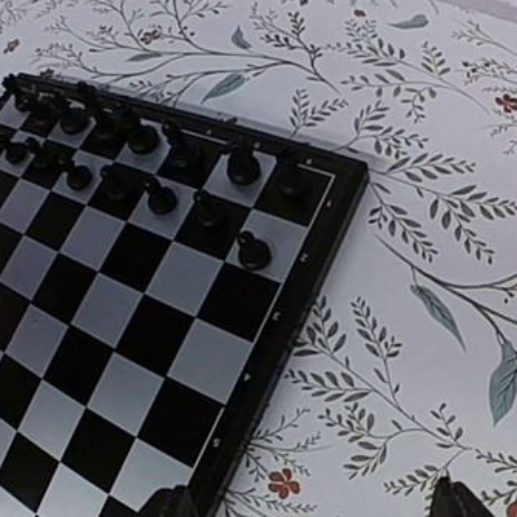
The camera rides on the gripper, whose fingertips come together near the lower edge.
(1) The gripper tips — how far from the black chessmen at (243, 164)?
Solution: Approximately 19.6 cm.
